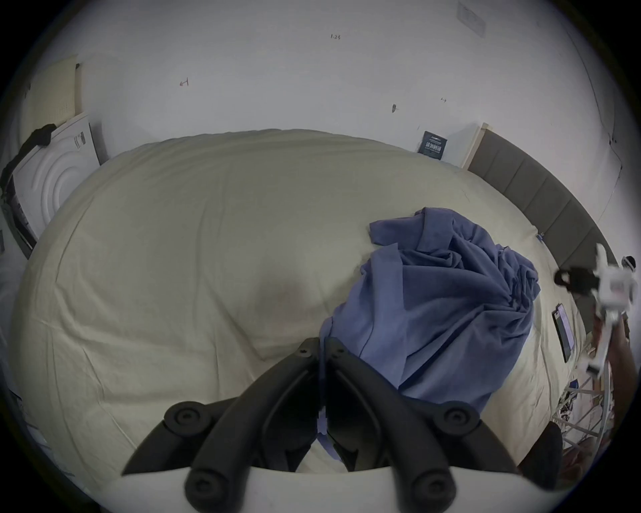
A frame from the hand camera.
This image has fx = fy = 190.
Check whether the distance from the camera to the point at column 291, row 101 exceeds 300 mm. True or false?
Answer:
true
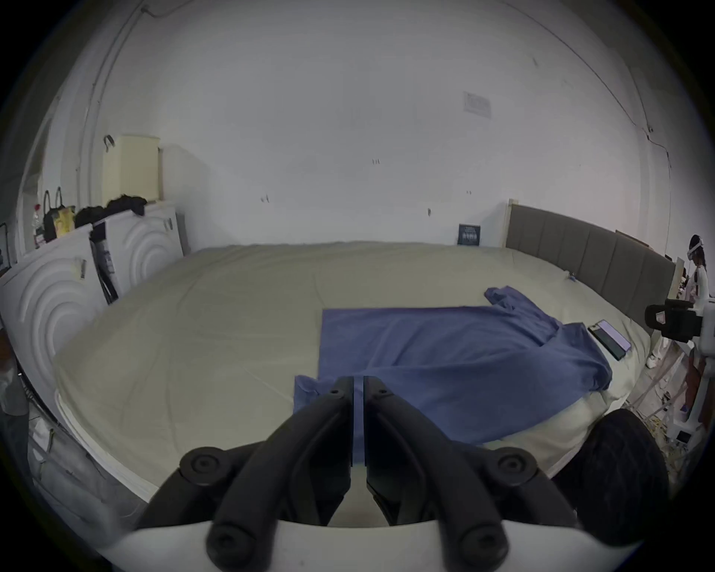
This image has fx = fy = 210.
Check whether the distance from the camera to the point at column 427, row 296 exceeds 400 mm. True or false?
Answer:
true
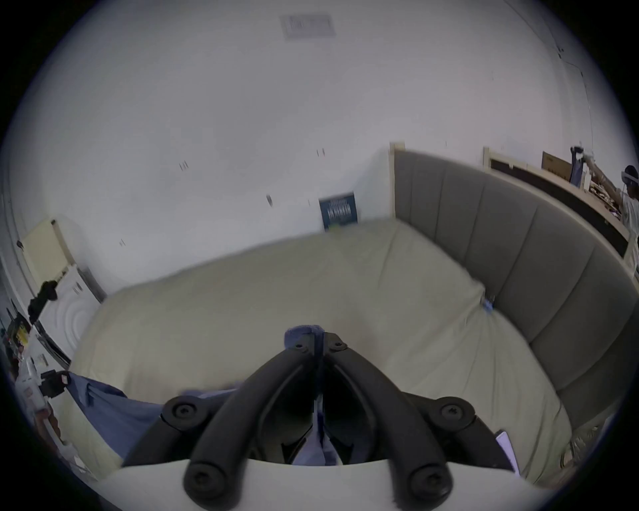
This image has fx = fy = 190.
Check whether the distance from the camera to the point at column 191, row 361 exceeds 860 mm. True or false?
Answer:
false
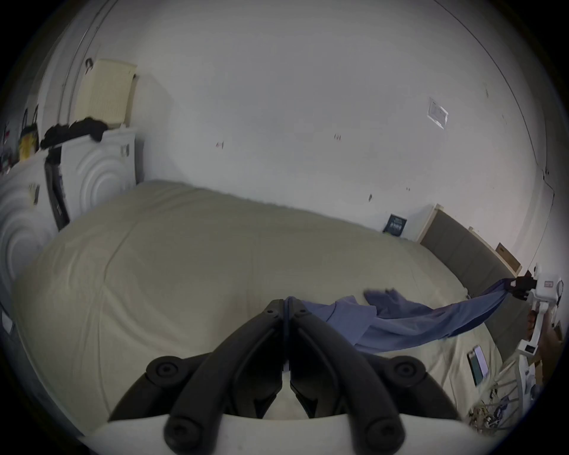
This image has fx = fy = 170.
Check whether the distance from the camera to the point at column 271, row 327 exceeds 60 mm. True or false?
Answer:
true
